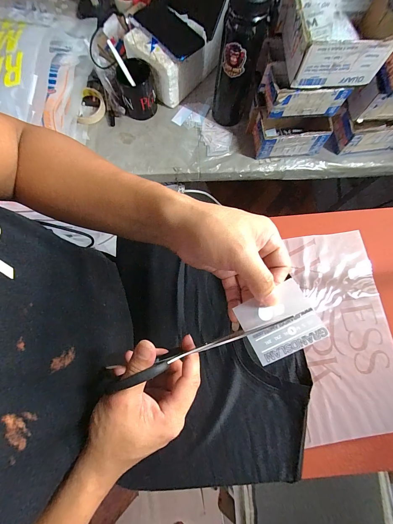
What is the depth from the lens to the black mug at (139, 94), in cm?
59.6
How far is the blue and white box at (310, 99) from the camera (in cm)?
51.0
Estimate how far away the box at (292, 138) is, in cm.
58.1
